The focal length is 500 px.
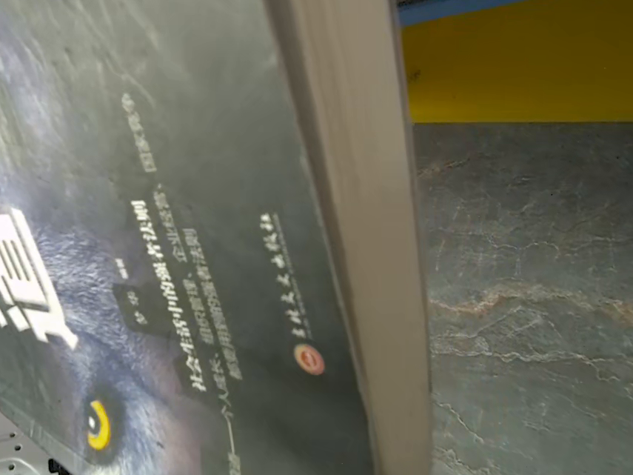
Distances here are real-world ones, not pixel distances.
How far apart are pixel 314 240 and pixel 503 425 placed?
0.974 feet

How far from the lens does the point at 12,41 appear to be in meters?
0.11

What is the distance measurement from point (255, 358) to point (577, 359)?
0.27 meters

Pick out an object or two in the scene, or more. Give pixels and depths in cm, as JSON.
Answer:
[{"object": "cover", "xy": [175, 261], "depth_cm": 10.7}]

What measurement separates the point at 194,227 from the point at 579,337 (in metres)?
0.29

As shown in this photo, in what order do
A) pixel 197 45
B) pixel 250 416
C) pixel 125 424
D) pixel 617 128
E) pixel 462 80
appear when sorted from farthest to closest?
pixel 462 80
pixel 617 128
pixel 125 424
pixel 250 416
pixel 197 45

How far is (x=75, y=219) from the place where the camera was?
0.12 meters

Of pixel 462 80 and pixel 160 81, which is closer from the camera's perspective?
pixel 160 81

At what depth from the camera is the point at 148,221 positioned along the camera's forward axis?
0.11 metres

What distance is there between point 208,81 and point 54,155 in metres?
0.06

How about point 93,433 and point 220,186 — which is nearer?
point 220,186

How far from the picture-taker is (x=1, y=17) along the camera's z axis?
11.0cm

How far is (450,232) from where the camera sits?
1.319 ft

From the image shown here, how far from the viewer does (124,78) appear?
9.2cm

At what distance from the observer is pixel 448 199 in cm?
41.2

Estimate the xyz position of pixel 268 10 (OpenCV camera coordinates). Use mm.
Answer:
(-8, -32, 74)

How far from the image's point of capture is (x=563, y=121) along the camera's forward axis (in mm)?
368

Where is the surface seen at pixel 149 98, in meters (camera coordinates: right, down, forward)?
(-0.032, -0.025, 0.092)
